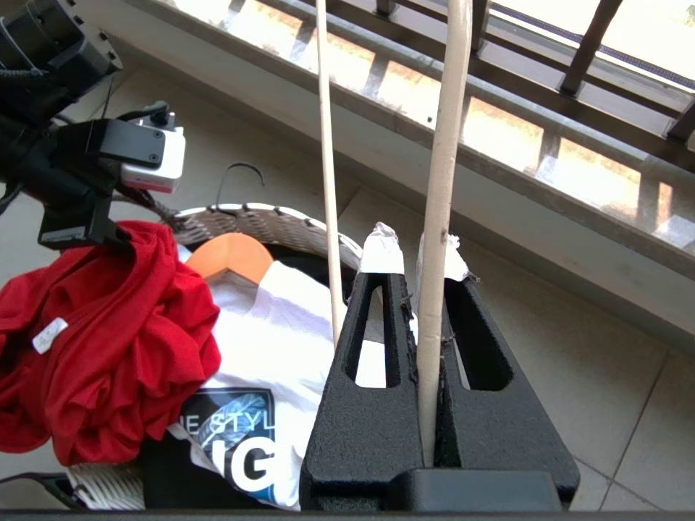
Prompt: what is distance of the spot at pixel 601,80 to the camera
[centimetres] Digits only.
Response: 52.2

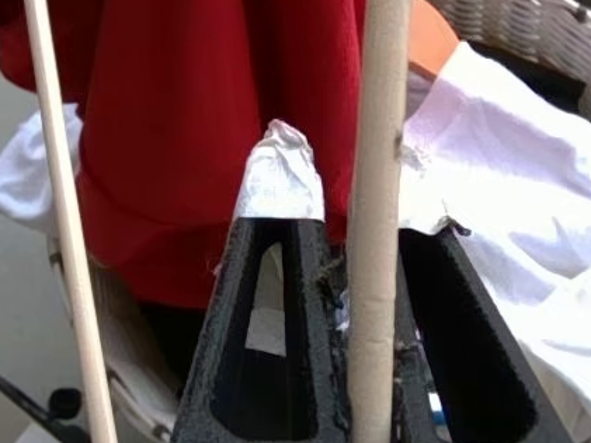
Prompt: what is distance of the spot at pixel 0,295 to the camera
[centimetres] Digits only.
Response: 85.2

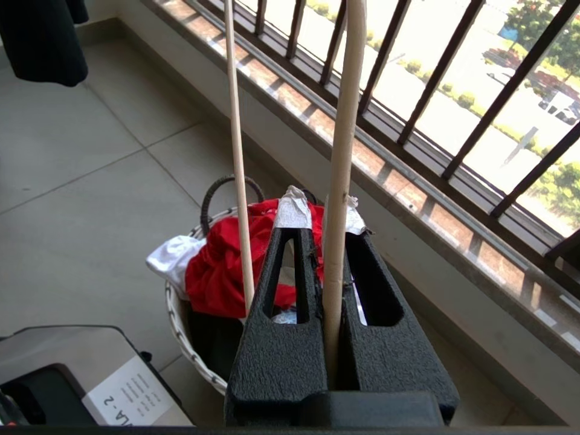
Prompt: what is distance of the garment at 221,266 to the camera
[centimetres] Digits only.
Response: 57.8

